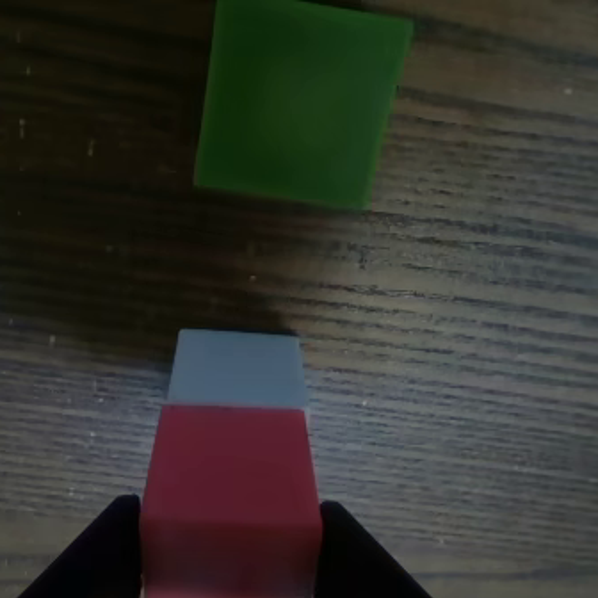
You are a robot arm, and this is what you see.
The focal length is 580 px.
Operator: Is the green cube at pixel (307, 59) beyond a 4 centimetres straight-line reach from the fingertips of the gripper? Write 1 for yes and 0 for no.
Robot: 1
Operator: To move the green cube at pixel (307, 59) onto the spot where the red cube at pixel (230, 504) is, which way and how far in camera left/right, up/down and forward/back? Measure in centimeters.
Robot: 1.0 centimetres left; 6.0 centimetres down; 0.5 centimetres forward
